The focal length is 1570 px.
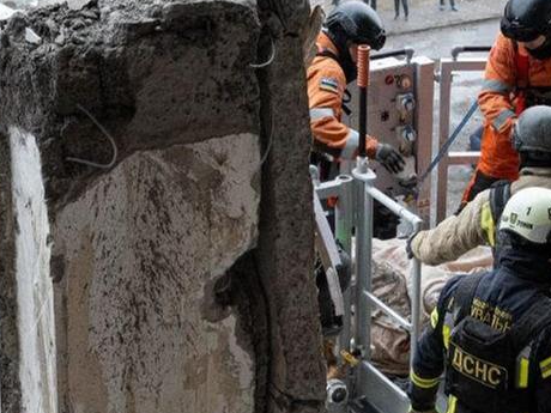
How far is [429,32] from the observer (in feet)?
78.2

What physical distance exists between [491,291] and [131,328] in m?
2.15

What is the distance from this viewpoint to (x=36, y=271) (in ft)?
13.5

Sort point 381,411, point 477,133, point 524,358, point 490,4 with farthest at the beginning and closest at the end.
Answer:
point 490,4, point 477,133, point 381,411, point 524,358

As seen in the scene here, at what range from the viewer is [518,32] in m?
7.50

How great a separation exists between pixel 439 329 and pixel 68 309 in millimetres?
2453

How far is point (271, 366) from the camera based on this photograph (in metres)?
4.38

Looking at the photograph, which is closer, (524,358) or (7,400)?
(7,400)

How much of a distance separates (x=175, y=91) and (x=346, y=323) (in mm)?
3093

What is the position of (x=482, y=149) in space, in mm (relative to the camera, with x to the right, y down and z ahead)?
(1052, -292, 8037)

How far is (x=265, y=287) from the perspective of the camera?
4.31m

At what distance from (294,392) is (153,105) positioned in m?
0.93

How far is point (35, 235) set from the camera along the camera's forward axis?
4.06m

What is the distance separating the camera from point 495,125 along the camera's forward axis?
7713 millimetres

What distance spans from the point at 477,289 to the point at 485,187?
1993 mm

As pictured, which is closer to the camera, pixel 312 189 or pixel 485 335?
pixel 312 189

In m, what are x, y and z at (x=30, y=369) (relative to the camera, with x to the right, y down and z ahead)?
(-0.68, 0.45, 4.34)

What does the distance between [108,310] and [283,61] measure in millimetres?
795

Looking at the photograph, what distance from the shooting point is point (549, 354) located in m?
5.83

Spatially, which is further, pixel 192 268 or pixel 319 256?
pixel 319 256

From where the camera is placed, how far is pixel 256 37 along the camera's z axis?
4043 millimetres

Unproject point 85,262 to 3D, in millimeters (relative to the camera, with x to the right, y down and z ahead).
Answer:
(-485, 144, 4015)

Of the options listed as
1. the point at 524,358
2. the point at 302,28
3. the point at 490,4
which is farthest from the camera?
the point at 490,4
